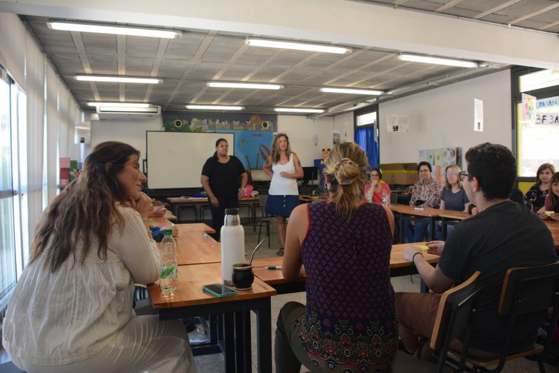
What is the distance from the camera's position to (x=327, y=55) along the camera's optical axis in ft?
23.0

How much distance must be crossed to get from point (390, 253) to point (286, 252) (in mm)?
418

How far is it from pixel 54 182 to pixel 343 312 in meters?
7.29

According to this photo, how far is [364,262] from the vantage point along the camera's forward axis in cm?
153

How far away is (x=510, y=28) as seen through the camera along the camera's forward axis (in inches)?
226

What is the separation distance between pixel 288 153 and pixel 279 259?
3.22 meters

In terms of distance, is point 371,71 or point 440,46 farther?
point 371,71

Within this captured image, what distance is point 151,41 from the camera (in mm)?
6141

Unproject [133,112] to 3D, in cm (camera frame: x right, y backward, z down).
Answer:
(-373, -1110, -189)

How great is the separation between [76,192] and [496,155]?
64.8 inches

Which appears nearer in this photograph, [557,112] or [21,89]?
[21,89]

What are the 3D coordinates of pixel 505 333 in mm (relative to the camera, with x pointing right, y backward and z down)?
(874, -1675, 566)

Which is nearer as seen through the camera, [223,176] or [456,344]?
[456,344]

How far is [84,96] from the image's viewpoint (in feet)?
33.3

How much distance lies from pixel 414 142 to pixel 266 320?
8776 mm

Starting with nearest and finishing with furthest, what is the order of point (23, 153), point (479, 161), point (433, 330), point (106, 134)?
point (433, 330) → point (479, 161) → point (23, 153) → point (106, 134)

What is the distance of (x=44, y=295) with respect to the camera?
1.47 m

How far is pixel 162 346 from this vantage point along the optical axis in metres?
1.63

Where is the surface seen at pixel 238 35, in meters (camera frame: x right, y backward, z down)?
(-0.57, -5.94, -2.07)

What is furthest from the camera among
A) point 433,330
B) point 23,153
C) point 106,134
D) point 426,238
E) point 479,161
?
point 106,134

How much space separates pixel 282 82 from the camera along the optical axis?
8.91 m

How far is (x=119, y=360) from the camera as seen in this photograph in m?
1.50

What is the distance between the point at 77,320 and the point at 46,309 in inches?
4.4
